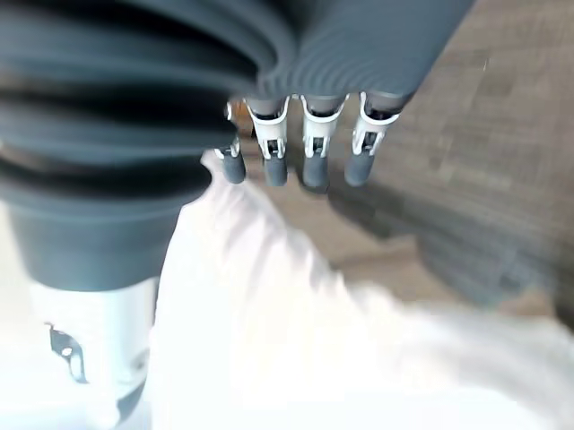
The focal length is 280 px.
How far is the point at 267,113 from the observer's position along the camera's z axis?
0.398 feet

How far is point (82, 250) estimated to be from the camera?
2.98 inches

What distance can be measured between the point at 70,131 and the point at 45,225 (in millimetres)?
33

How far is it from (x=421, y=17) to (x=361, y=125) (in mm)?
74

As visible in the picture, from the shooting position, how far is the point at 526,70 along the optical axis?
2.018ft

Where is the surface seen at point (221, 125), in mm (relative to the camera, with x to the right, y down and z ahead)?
(-12, -23, 64)

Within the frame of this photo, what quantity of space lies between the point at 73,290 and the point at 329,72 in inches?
3.72

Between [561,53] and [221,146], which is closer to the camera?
[221,146]

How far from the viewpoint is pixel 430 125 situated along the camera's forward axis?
32.57 inches

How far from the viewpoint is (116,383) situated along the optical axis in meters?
0.14

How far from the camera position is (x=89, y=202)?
0.06 meters

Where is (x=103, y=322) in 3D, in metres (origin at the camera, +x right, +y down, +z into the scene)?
(-0.062, 0.034, 0.103)

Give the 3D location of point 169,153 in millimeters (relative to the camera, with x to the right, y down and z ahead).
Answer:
(-23, -16, 62)

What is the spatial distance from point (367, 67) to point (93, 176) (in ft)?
0.22

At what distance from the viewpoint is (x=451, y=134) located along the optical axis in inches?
30.27

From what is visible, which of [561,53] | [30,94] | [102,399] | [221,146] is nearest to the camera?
[30,94]

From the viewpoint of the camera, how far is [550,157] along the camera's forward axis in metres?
0.58

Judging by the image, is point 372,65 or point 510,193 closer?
point 372,65

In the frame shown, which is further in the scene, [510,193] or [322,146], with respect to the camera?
[510,193]

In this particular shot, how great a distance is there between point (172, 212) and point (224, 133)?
0.03m

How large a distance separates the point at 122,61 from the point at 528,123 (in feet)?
2.74

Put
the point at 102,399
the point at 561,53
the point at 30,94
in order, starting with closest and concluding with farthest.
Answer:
the point at 30,94 → the point at 102,399 → the point at 561,53

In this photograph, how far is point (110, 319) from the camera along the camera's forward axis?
4.09 inches
